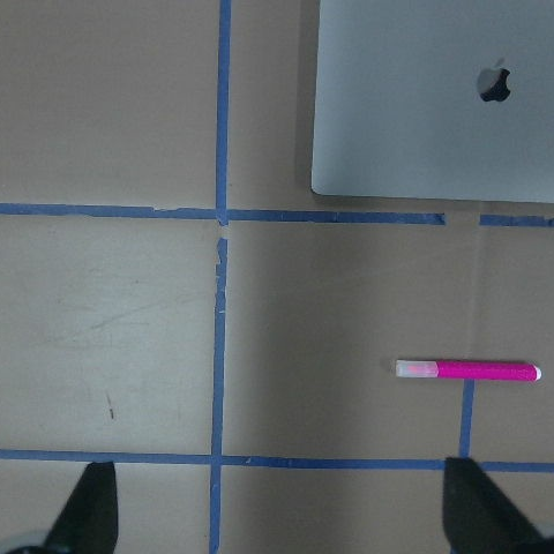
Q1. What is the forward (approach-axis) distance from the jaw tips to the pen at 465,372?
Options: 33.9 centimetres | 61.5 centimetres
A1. 33.9 centimetres

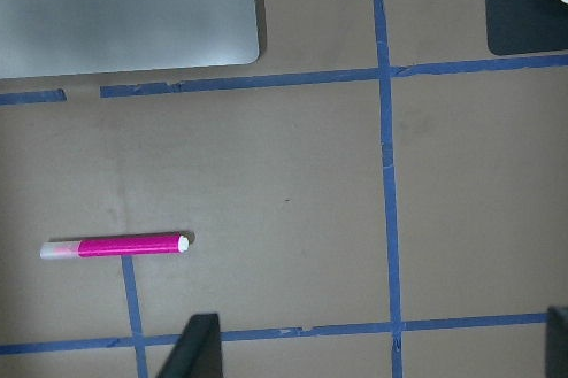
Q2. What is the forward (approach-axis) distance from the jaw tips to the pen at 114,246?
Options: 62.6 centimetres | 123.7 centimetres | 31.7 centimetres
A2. 31.7 centimetres

